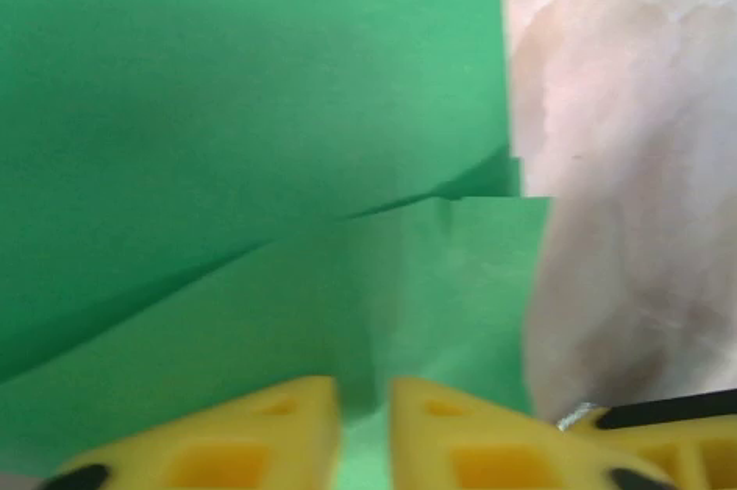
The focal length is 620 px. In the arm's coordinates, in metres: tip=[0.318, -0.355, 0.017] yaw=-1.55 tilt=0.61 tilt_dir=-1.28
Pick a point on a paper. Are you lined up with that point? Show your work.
Paper: at (175, 35)
Going straight down, the gripper lands at: (357, 404)
Offset right in the image ≈ -0.023 m
Offset up in the image ≈ 0.055 m
Image right, in the arm's axes = (cos(yaw), sin(yaw)) = (cos(-1.55), sin(-1.55)) = (0.021, -1.000)
Image up, in the arm's axes = (-sin(yaw), cos(yaw)) = (1.000, 0.021)
Move = offset right × image right + offset up × image up = -0.023 × (0.021, -1.000) + 0.055 × (1.000, 0.021) = (0.055, 0.024) m
Target = tip + move = (0.318, -0.355) + (0.055, 0.024) = (0.373, -0.331) m
Length of the move = √(0.055² + 0.024²) = 0.060 m
Lined up (within 0.02 m)? 0.060 ≥ 0.02, so no
